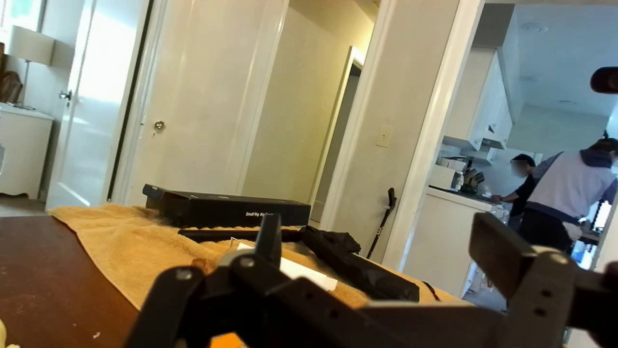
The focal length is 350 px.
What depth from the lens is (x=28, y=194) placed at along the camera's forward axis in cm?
277.7

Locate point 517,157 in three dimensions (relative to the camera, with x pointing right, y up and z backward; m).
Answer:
(2.412, 0.224, -4.157)

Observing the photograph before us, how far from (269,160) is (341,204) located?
1067 millimetres

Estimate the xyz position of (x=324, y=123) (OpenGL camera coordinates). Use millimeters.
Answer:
(133, 567, -3760)

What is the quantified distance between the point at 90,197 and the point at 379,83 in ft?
6.465

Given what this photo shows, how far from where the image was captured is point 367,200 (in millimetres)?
2213

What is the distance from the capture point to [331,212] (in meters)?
2.325

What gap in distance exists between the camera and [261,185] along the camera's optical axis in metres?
3.146

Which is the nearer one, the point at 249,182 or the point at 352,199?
the point at 352,199

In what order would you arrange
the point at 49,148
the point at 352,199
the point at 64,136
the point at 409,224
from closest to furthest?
1. the point at 409,224
2. the point at 352,199
3. the point at 64,136
4. the point at 49,148

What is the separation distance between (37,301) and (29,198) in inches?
119.31

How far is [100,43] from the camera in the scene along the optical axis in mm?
2284

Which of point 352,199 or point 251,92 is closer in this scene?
point 352,199

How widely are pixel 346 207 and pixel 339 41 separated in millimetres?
2046

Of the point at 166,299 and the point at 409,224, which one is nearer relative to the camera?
the point at 166,299

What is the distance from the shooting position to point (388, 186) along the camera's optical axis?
7.056 ft

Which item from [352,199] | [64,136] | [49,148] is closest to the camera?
[352,199]

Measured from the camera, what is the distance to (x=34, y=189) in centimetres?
280.0

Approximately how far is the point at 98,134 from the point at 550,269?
8.467ft

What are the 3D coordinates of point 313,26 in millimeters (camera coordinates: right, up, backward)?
(17, 1342, -3168)

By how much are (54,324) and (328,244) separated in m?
0.519

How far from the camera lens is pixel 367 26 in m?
3.991

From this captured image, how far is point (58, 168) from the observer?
2.580m
